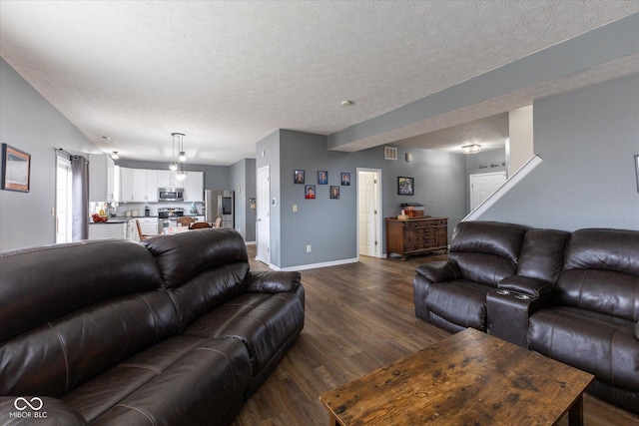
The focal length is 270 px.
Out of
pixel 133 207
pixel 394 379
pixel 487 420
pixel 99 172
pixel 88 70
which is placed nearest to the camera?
pixel 487 420

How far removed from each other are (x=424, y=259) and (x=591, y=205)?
12.0 feet

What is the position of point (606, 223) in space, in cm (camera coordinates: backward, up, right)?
(-248, -10, 264)

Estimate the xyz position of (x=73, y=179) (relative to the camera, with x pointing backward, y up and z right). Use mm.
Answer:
(-4426, 557, -4040)

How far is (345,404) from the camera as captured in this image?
1132 mm

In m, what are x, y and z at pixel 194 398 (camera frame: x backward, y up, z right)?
(-1.19, -0.82, -0.55)

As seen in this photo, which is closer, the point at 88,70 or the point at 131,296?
the point at 131,296

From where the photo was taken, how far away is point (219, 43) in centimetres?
231

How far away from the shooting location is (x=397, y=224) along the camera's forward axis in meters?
6.02

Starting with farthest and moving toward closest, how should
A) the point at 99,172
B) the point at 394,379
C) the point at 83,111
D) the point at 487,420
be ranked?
the point at 99,172 → the point at 83,111 → the point at 394,379 → the point at 487,420

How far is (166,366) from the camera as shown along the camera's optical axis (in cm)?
136

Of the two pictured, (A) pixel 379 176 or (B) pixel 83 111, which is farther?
(A) pixel 379 176

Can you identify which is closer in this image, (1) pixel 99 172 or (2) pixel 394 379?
(2) pixel 394 379

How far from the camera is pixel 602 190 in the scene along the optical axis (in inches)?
98.8

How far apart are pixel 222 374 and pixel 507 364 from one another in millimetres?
1493

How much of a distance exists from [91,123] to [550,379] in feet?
20.6

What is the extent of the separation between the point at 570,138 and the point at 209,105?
4231 millimetres

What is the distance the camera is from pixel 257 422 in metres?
1.56

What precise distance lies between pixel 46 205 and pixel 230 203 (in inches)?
214

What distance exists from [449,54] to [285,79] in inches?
65.7

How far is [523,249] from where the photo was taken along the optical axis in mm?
2643

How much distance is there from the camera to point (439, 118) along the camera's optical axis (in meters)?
3.51

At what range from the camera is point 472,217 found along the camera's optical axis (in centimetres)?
352
